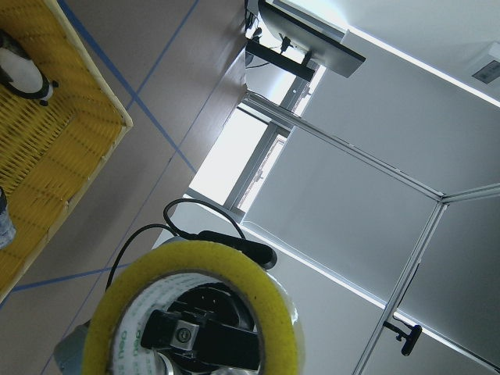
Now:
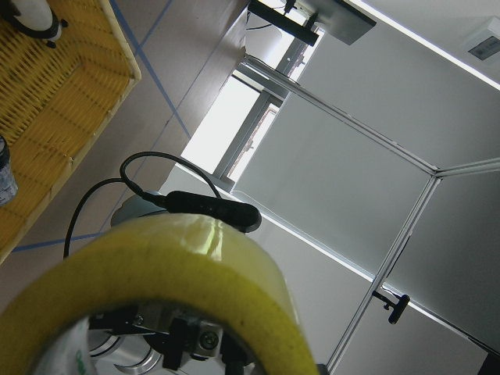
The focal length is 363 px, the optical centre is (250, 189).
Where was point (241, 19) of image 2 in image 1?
[240, 60]
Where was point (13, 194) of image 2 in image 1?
[11, 238]
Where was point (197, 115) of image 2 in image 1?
[201, 151]
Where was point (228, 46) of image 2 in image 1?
[228, 85]
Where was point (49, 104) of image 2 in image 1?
[47, 153]
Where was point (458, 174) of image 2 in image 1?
[464, 200]
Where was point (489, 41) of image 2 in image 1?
[491, 65]
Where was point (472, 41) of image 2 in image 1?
[475, 65]
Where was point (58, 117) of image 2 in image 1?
[55, 164]
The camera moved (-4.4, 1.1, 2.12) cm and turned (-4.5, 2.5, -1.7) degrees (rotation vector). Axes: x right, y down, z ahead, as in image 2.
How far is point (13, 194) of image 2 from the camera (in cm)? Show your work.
Match in image 1: (11, 238)
Lens distortion: small
With the camera's turn undone = (11, 238) rotated by (4.5, -2.5, 1.7) degrees = (-12, 203)
Shift in x = -12 − 13 = -25 px
Pixels from centre = -12 − 250 = -262 px
Depth = (focal length × move right − pixels from centre × move ahead) / shift = (363 × (-4.4) − (-262) × 2.12) / (-25) = (-1597.2 − (-555.44)) / (-25) = -1041.76 / (-25) = 41.7 cm
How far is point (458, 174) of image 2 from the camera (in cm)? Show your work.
Match in image 1: (464, 200)
Lens distortion: small
With the camera's turn undone = (464, 200) rotated by (4.5, -2.5, 1.7) degrees = (443, 178)
Shift in x = 443 − 458 = -15 px
Pixels from centre = 443 − 250 = 193 px
Depth = (focal length × move right − pixels from centre × move ahead) / shift = (363 × (-4.4) − 193 × 2.12) / (-15) = (-1597.2 − 409.16) / (-15) = -2006.36 / (-15) = 133.8 cm
